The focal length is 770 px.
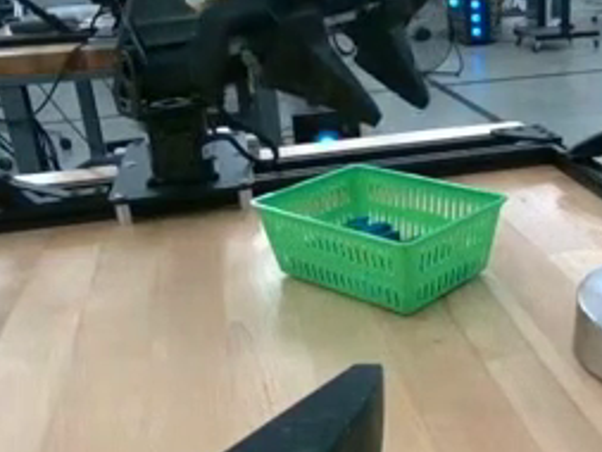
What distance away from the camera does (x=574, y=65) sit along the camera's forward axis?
4.16 metres

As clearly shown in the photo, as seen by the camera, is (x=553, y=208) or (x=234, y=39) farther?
(x=553, y=208)

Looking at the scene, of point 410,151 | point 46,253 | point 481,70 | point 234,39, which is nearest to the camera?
point 234,39

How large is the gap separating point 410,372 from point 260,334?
0.11 m

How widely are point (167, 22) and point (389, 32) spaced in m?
0.24

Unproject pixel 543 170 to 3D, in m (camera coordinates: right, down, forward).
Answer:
(0.244, -0.058, 0.756)

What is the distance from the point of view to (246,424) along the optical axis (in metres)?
0.41

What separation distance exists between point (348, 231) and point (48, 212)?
1.138ft

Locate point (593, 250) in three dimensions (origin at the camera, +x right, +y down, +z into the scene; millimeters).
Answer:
(219, 18, 552)

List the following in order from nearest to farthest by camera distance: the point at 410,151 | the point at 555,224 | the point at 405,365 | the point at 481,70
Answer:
1. the point at 405,365
2. the point at 555,224
3. the point at 410,151
4. the point at 481,70

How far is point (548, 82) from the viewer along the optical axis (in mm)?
3824

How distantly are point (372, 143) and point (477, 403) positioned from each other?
0.47 m

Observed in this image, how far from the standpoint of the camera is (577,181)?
0.71m

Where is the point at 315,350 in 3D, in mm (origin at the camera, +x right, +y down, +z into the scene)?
(10, 75, 468)

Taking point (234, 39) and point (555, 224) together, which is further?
point (555, 224)

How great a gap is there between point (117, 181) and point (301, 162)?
0.17 meters

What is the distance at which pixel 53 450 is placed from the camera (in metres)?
0.41

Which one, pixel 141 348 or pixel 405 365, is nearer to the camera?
pixel 405 365

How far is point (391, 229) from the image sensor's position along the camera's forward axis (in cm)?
59.2

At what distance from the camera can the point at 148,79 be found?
2.293 ft

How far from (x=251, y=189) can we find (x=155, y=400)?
12.92 inches

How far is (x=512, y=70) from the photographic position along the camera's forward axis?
13.644 feet

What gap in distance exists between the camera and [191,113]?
72.7cm
